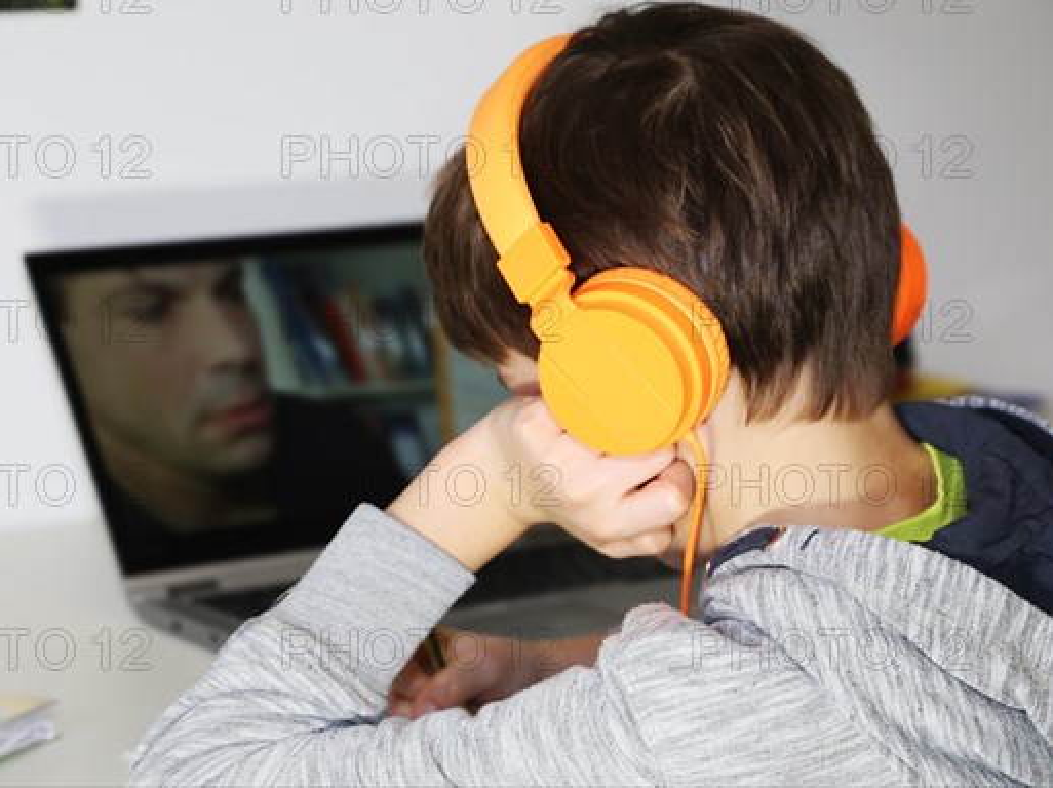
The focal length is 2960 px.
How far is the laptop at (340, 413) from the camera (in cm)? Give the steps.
Edge pixels: (25, 257), (676, 588)
True size ≈ 41.5 cm
Size in pixels = √((676 - 25)² + (588 - 257)²) = 730 px
Depth = focal length · true size / size in pixels = 2960 · 41.5 / 730 = 168.3 cm
